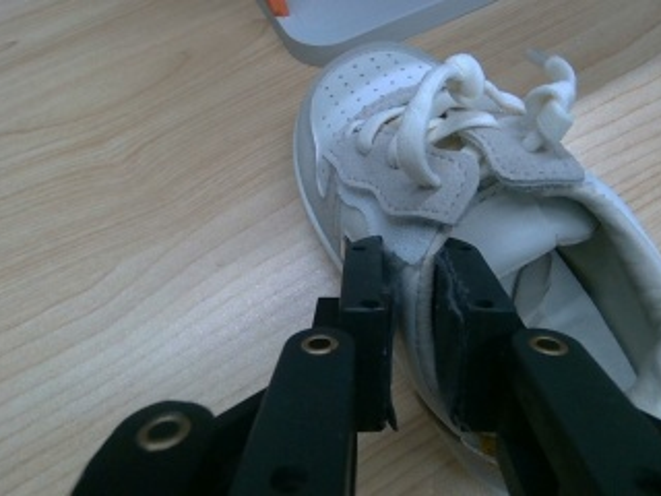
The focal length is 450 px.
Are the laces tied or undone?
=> Tied
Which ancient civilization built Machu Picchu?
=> The Inca
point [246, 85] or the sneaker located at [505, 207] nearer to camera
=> sneaker located at [505, 207]
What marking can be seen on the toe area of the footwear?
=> Small perforated dots
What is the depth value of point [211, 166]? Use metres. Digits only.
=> 0.195
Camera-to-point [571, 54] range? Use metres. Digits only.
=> 0.198
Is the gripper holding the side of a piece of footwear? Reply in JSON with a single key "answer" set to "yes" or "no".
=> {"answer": "yes"}
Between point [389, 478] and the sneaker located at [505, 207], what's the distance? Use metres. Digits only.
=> 0.088
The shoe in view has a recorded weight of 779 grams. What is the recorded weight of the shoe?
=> The shoe's recorded weight is 779 grams.
